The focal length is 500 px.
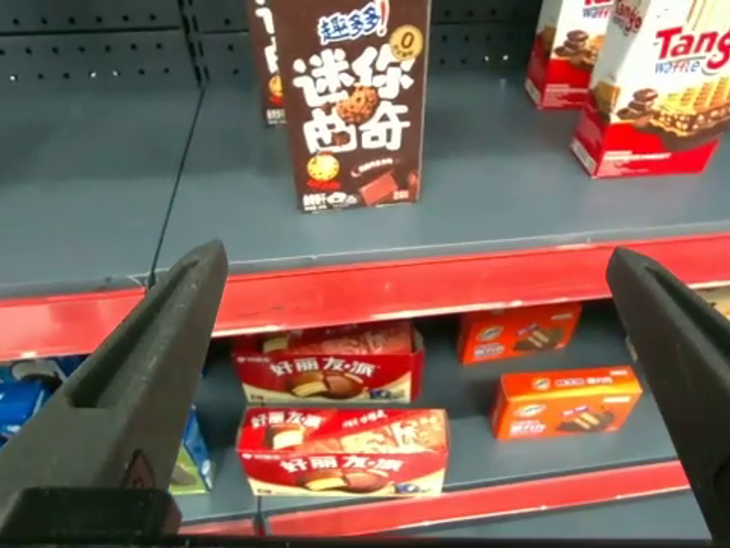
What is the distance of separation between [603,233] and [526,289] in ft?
0.237

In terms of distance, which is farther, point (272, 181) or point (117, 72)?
point (117, 72)

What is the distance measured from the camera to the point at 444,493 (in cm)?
64.0

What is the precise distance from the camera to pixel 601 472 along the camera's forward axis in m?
0.656

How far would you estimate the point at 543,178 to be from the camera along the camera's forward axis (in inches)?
16.35

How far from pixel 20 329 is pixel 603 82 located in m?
0.451

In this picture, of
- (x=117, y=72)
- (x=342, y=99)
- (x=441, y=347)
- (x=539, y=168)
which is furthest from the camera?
(x=441, y=347)

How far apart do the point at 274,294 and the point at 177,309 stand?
0.761 feet

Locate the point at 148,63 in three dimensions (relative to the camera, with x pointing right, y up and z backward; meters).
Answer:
(-0.215, 0.210, -0.502)

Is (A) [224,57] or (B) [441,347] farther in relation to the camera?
(B) [441,347]

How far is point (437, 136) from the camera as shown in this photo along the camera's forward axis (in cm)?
45.5

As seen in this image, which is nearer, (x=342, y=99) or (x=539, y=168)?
(x=342, y=99)

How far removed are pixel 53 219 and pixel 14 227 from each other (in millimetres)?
25

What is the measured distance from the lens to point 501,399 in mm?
642

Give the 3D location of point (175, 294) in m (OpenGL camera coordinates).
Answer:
(-0.038, -0.004, -0.101)

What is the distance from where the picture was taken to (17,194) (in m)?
0.390

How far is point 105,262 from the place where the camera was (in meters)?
0.331

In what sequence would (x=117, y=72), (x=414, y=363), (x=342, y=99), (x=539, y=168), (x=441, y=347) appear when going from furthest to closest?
(x=441, y=347), (x=414, y=363), (x=117, y=72), (x=539, y=168), (x=342, y=99)

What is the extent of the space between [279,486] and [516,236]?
0.431 metres

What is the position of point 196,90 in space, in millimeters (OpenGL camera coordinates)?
(-174, 191, -523)

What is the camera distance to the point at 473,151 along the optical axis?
0.439m

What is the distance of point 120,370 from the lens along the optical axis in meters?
0.085

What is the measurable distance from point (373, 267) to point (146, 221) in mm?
168
